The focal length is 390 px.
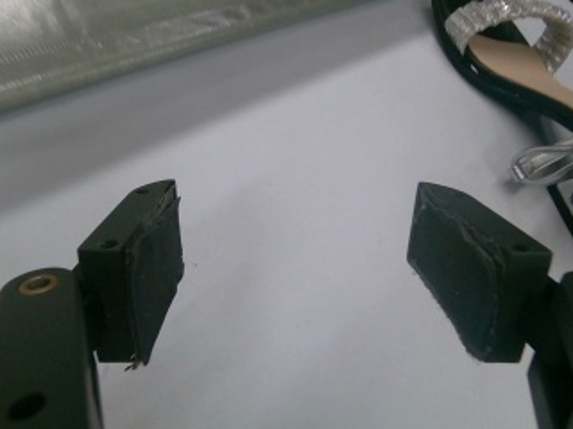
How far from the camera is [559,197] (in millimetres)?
265

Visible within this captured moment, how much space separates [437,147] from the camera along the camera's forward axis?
253 millimetres

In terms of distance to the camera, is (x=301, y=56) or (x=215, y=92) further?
(x=301, y=56)

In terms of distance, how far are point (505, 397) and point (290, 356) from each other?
0.11 metres

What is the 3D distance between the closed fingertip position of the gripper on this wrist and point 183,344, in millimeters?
78

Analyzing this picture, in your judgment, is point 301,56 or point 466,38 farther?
point 466,38

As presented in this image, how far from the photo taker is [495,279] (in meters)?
0.08

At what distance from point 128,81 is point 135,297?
0.514 ft

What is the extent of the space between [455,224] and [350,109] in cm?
16.7

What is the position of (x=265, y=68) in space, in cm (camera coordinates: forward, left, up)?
(23.4, 1.3, 8.8)

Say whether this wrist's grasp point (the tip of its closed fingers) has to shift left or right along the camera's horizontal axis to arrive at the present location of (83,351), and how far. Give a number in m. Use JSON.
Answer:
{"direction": "left", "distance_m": 0.031}

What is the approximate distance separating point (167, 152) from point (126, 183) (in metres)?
0.03

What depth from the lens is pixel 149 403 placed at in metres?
0.13

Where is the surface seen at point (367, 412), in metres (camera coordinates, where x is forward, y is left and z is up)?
(0.159, -0.033, -0.081)

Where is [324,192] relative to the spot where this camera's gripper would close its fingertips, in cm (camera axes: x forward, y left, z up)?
(9.7, -1.9, 0.7)

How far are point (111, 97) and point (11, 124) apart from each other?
0.04 metres

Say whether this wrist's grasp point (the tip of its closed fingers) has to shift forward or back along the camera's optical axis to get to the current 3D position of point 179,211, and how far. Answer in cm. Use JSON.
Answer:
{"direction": "forward", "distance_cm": 6.4}

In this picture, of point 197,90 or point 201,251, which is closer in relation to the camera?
point 201,251

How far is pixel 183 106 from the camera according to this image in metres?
0.20

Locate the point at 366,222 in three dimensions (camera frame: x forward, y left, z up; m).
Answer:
(0.204, -0.041, -0.004)

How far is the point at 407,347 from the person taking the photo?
178 millimetres

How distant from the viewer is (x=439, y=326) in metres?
0.19

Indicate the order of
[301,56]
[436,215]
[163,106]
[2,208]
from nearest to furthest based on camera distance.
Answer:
[436,215], [2,208], [163,106], [301,56]

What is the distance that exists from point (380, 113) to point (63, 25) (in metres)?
0.19

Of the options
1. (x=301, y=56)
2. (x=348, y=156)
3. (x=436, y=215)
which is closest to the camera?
(x=436, y=215)

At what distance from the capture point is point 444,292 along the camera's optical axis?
3.71 inches

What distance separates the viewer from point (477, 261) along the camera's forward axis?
0.08 meters
